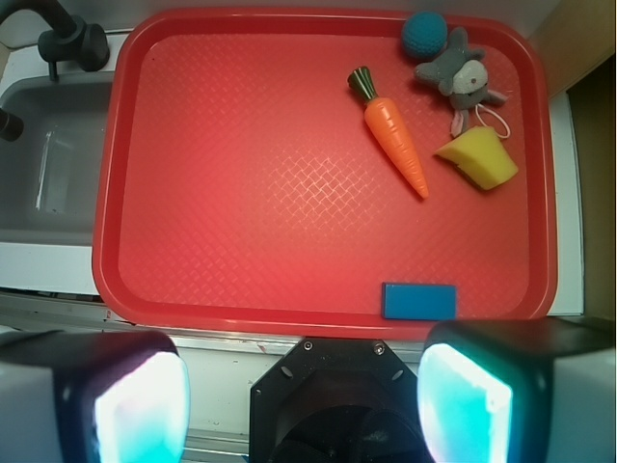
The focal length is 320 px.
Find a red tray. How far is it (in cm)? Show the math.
Location: (250, 192)
Edges: (103, 163), (552, 182)
Apparent size = sqrt((552 - 103)^2 + (182 - 163)^2) = 449 px
Physical size ≈ 41.3 cm
Distance = focal length * physical size / apparent size = 320 * 41.3 / 449 = 29.4 cm
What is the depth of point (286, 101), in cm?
30.0
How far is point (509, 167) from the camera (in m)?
0.256
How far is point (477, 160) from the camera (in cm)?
25.8
